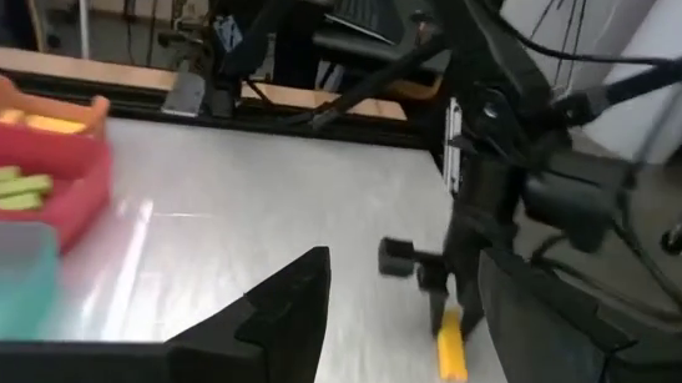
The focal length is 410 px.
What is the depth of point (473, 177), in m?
0.361
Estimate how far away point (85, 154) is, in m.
0.453
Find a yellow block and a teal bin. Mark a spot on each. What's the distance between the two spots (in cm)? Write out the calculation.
Yellow block: pixel (454, 373), depth ≈ 39.0 cm
Teal bin: pixel (5, 251), depth ≈ 35.6 cm
Gap across the image ≈ 42.6 cm
Depth gap = 39.0 - 35.6 = 3.4 cm
Total distance = √(gap across the image² + depth gap²) = √(42.6² + 3.4²) = 42.7 cm
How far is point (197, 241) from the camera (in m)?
0.459
